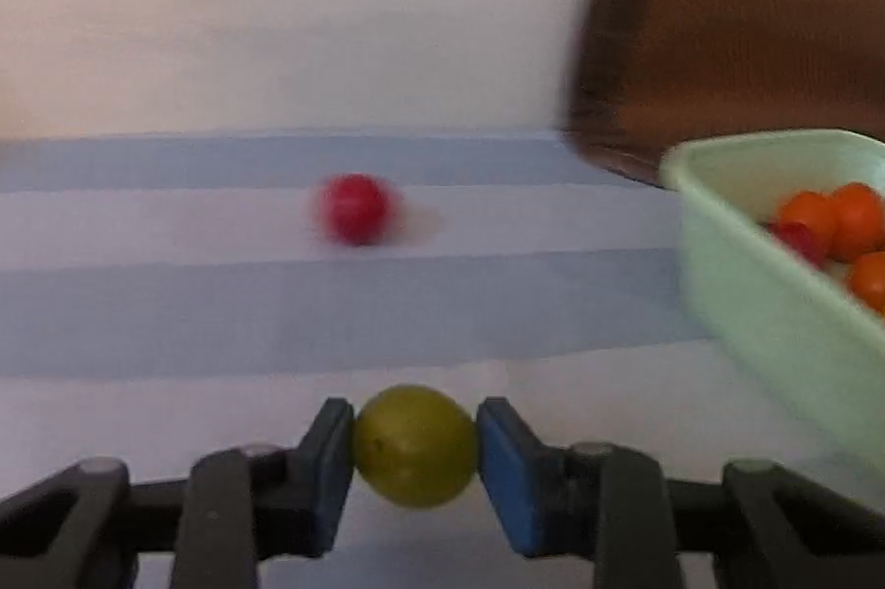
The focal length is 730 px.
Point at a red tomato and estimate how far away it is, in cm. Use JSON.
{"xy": [356, 203], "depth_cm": 27.0}
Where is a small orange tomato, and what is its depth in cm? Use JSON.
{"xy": [878, 274], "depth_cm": 23.7}
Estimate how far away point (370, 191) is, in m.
0.274
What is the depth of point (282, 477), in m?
0.107
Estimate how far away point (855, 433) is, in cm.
20.3
